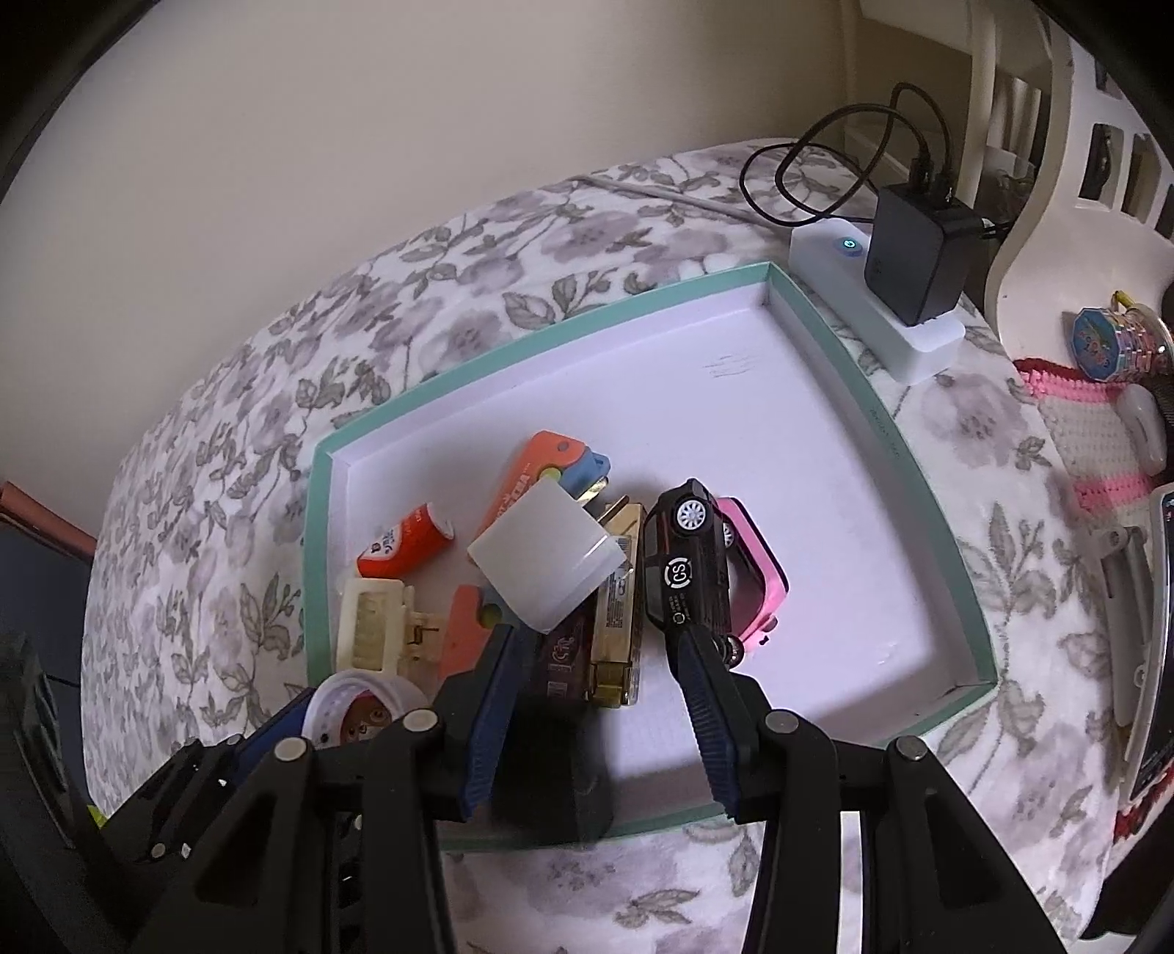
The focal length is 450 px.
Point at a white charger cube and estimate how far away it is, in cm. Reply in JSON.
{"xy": [544, 555], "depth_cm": 15.2}
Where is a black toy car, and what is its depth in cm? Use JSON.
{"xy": [687, 571], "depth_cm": 14.9}
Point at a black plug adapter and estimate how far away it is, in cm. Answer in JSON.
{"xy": [923, 246], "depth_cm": 12.9}
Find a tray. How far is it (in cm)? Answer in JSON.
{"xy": [719, 379], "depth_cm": 21.7}
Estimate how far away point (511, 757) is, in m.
0.136
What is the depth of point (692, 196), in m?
0.290
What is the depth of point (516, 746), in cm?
13.7
